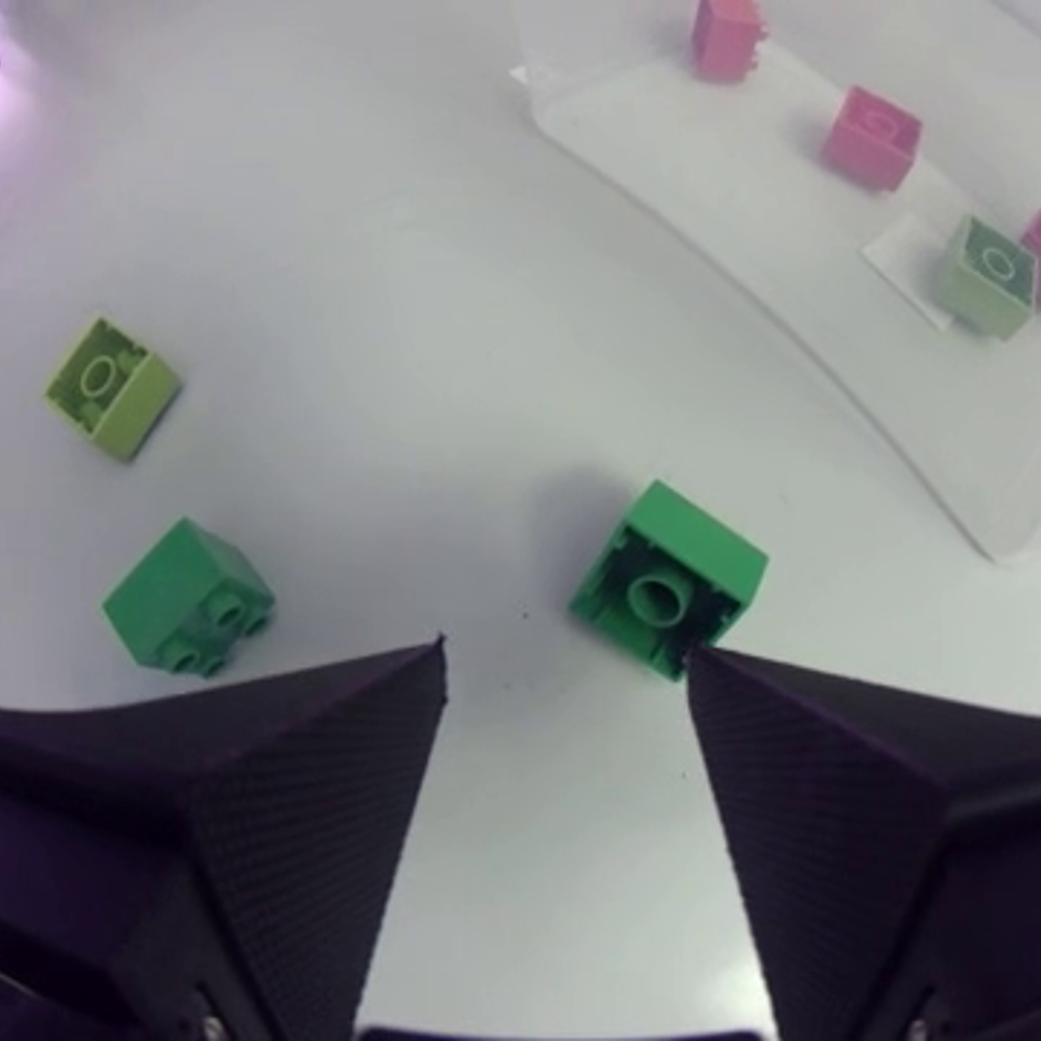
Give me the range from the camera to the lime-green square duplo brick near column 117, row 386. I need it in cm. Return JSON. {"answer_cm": 15.6}
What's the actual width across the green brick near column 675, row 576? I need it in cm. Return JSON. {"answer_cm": 3.2}
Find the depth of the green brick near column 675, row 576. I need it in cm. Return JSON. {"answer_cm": 13.9}
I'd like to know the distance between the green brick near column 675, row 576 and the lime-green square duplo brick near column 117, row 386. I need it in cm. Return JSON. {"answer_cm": 16.2}
